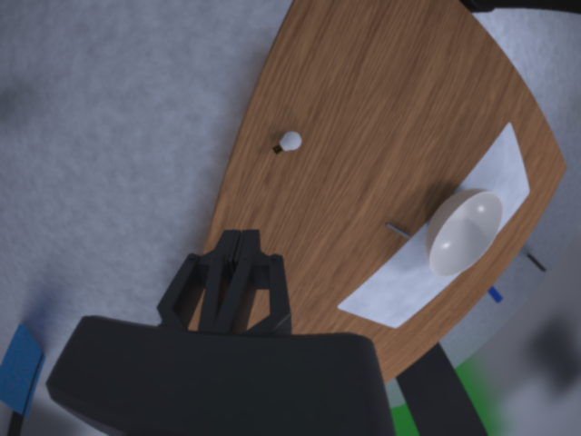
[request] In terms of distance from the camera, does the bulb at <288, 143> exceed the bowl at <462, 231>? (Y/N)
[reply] N
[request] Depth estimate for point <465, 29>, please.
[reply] Approximately 24.4 cm
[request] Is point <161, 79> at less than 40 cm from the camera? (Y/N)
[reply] N
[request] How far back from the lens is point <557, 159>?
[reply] Approximately 41.6 cm
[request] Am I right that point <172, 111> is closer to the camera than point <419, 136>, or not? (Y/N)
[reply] N
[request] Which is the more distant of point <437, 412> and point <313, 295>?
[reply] Point <437, 412>
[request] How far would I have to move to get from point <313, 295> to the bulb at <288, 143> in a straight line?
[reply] Approximately 30.4 cm
